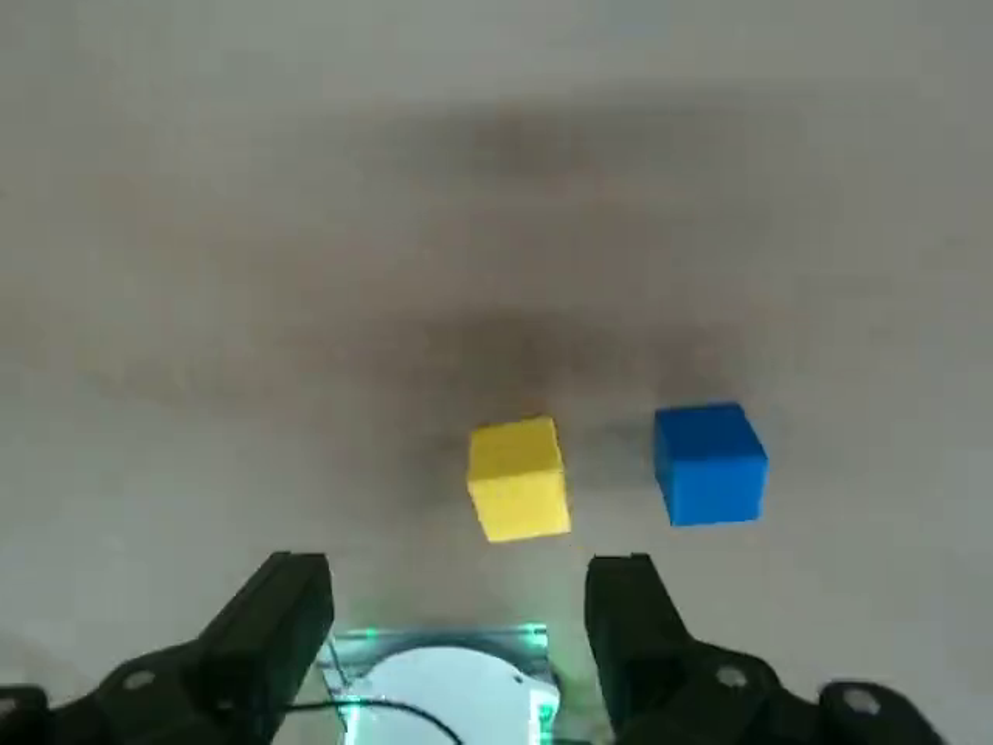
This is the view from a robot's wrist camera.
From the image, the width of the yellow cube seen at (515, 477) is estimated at 5 cm.
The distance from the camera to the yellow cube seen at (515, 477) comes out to 32 cm.
